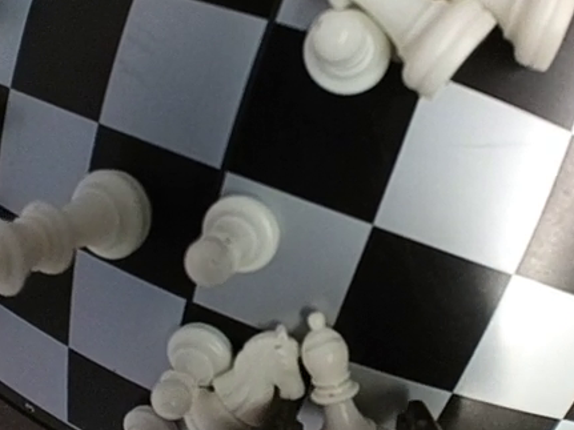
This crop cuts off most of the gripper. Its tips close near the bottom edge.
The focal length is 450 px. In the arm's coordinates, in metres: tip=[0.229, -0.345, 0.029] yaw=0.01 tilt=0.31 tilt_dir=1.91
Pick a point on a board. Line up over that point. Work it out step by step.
Board: at (524, 248)
Spot straight below the gripper: (350, 421)
Gap right in the picture ≈ 0.035 m
Gap up in the picture ≈ 0.041 m
Picture right, in the arm's axes = (cos(yaw), sin(yaw)) = (cos(0.01), sin(0.01)) = (1.000, 0.010)
Picture up, in the arm's axes = (-sin(yaw), cos(yaw)) = (-0.010, 1.000)
Move = gap right · picture right + gap up · picture up = 0.035 · (1.000, 0.010) + 0.041 · (-0.010, 1.000) = (0.035, 0.041) m
New position = tip + move = (0.229, -0.345) + (0.035, 0.041) = (0.264, -0.304) m
Length of the move = √(0.035² + 0.041²) = 0.054 m
Lined up to begin with (within 0.02 m)? 0.054 ≥ 0.02, so no
